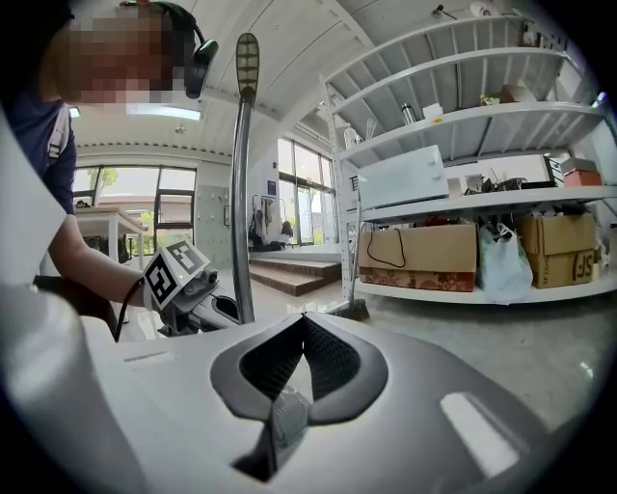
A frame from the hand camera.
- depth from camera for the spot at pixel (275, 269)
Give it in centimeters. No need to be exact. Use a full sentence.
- From the viewpoint of this photo, the spot at pixel (275, 269) is 191 cm away.
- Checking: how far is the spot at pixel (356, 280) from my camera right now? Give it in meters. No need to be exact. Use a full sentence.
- The range from the camera to the spot at pixel (356, 280) is 0.86 m.
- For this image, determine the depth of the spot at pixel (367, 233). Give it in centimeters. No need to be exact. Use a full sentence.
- The estimated depth of the spot at pixel (367, 233) from the camera is 74 cm.
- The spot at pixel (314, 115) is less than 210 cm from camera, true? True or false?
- false
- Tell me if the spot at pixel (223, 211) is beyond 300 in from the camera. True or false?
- false
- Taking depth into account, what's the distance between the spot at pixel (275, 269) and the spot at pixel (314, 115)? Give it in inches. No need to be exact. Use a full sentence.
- Measured in 3D, the distance from the spot at pixel (275, 269) to the spot at pixel (314, 115) is 187 in.
